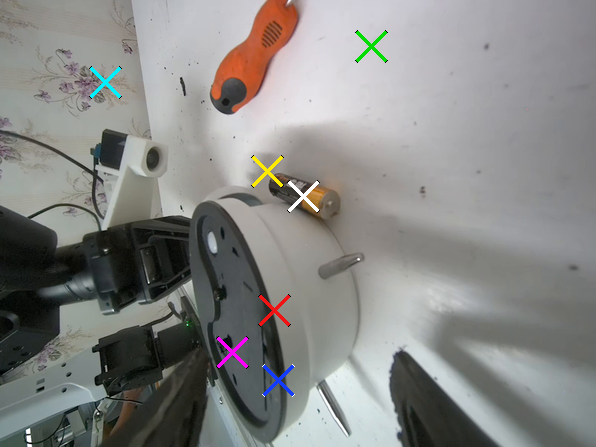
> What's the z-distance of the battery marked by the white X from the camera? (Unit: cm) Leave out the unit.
13
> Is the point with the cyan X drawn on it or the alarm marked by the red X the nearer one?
alarm marked by the red X
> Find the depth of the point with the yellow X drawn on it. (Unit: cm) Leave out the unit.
18
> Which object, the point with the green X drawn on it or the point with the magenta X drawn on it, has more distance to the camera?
point with the magenta X drawn on it
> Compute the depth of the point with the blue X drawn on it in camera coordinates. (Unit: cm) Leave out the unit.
10
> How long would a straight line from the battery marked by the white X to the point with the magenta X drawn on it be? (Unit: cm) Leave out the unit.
9
